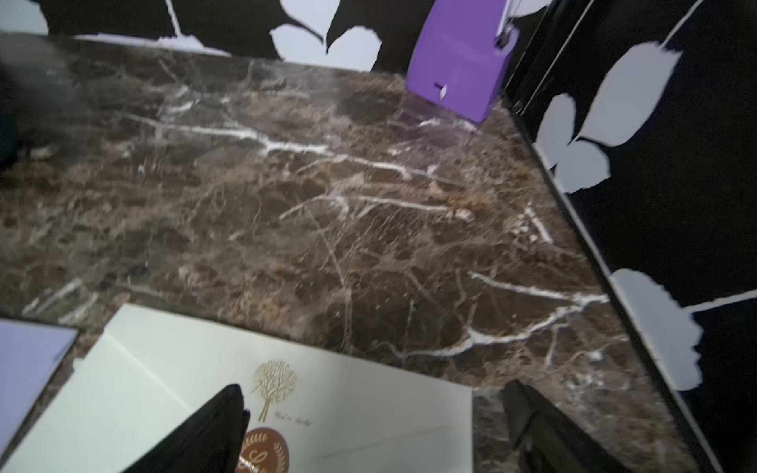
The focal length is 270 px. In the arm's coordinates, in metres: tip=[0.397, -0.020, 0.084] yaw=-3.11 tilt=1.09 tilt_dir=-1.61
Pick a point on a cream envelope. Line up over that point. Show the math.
Cream envelope: pixel (358, 416)
Where the gripper would land: (360, 414)
Error right in the image ≈ -0.001 m
Error up in the image ≈ -0.001 m
Image right, in the arm's axes = (cos(yaw), sin(yaw)) = (cos(-3.11), sin(-3.11)) = (-1.000, -0.032)
Image up, in the arm's axes = (-sin(yaw), cos(yaw)) = (0.032, -1.000)
Move = error right × image right + error up × image up = -0.001 × (-1.000, -0.032) + (-0.001) × (0.032, -1.000) = (0.001, 0.001) m
New position = tip + move = (0.397, -0.020) + (0.001, 0.001) = (0.398, -0.019) m
Length of the move = √(0.001² + 0.001²) = 0.001 m
Already lined up (within 0.02 m)? 0.001 < 0.02, so yes
